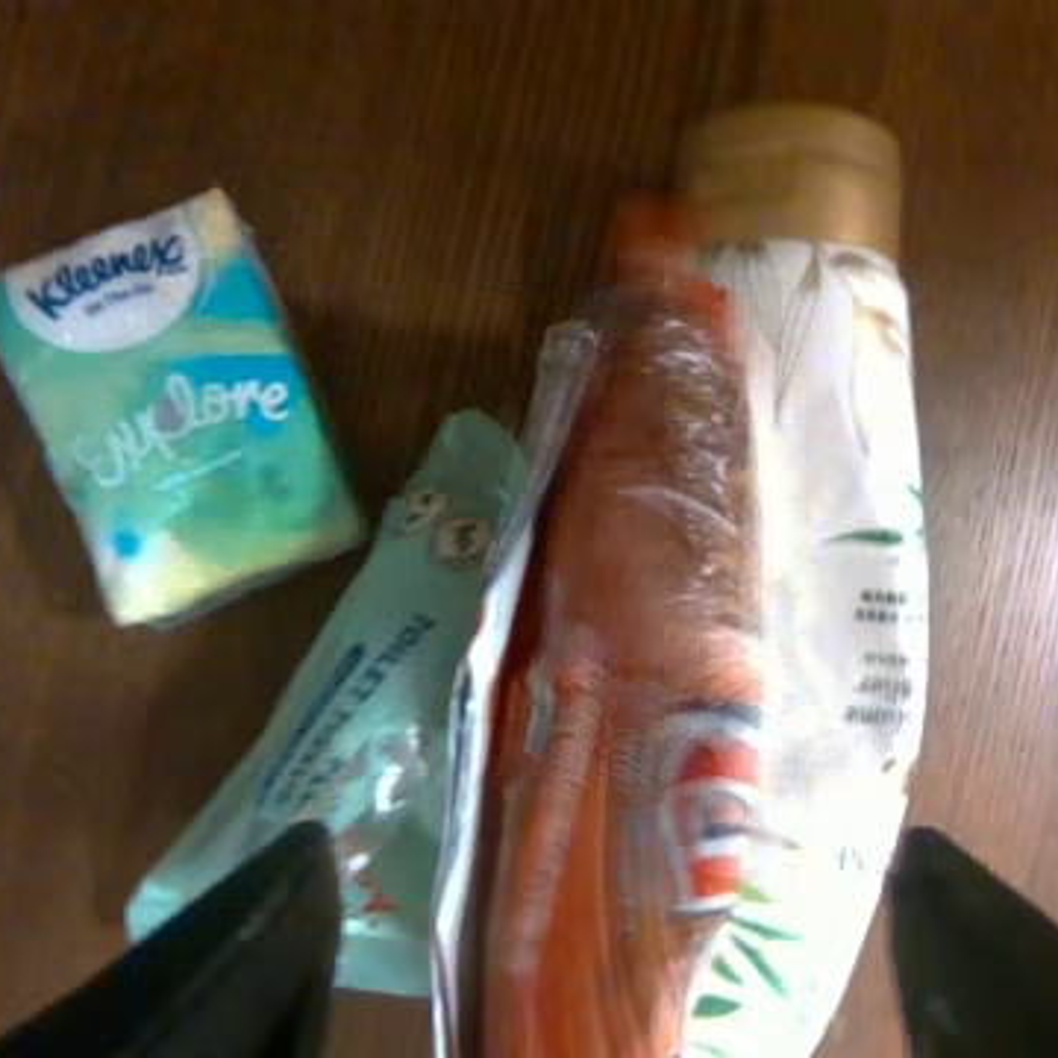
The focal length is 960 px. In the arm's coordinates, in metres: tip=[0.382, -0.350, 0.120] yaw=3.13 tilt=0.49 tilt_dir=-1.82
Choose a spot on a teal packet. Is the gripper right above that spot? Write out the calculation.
Teal packet: at (136, 321)
Spot straight below the gripper: (556, 739)
Gap right in the image ~ -0.085 m
Gap up in the image ~ 0.080 m
Image right, in the arm's axes = (cos(yaw), sin(yaw)) = (cos(3.13), sin(3.13)) = (-1.000, 0.012)
Image up, in the arm's axes = (-sin(yaw), cos(yaw)) = (-0.012, -1.000)
Move = gap right * image right + gap up * image up = -0.085 * (-1.000, 0.012) + 0.080 * (-0.012, -1.000) = (0.084, -0.081) m
New position = tip + move = (0.382, -0.350) + (0.084, -0.081) = (0.466, -0.431) m
Distance to move = sqrt(0.084**2 + (-0.081)**2) = 0.117 m
Lined up (within 0.02 m)? 0.117 >= 0.02, so no
